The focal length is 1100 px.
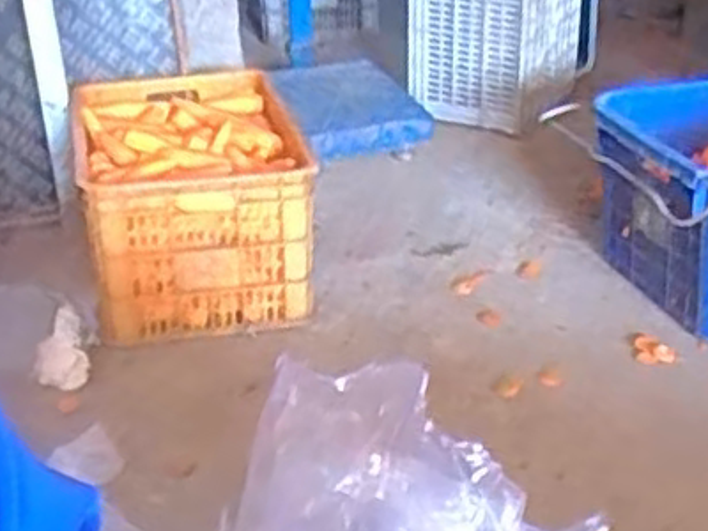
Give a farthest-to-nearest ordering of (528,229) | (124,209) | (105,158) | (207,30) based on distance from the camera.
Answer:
1. (207,30)
2. (528,229)
3. (105,158)
4. (124,209)

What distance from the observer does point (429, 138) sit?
237.8cm

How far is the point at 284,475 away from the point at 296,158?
838 millimetres

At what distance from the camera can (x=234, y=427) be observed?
1636 mm

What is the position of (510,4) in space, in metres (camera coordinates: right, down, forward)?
(0.328, -0.545, 2.303)

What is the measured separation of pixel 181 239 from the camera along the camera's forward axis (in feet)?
5.47

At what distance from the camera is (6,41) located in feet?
6.87

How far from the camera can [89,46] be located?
83.50 inches

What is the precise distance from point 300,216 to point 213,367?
0.27 metres

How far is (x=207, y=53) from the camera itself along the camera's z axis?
2.34 metres

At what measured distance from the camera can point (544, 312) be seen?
178.5cm

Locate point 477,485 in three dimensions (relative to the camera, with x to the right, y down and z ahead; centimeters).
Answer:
(9.8, 17.7, 87.0)

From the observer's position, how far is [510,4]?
230.3 centimetres

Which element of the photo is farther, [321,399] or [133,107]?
[133,107]

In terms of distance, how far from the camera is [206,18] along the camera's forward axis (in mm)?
2318

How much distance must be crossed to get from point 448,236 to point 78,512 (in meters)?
1.64

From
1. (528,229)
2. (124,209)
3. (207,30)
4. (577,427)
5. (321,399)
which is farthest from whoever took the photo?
(207,30)

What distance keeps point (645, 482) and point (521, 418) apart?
19.5 centimetres

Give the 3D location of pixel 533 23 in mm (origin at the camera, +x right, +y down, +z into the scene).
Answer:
(388, -521, 2370)

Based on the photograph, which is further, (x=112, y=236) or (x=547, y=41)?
(x=547, y=41)

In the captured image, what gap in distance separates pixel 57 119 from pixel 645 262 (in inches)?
43.44

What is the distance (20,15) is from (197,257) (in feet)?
2.30

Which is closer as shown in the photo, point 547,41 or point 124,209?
point 124,209
